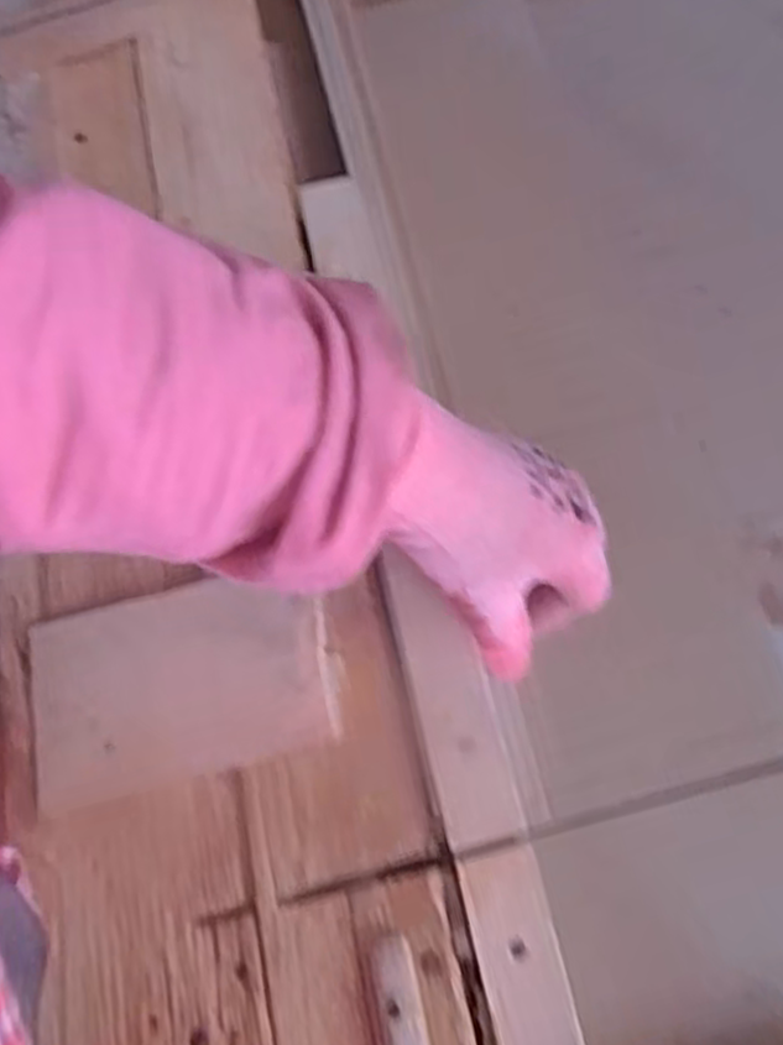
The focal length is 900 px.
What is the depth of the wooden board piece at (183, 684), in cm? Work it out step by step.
Opposite edges: (30, 726), (329, 647)
Real size ≈ 13.4 cm
Apparent size = √((329 - 30)² + (726 - 647)²) = 309 px
Distance from the camera = focal length × real size / apparent size = 900 × 13.4 / 309 = 39.0 cm
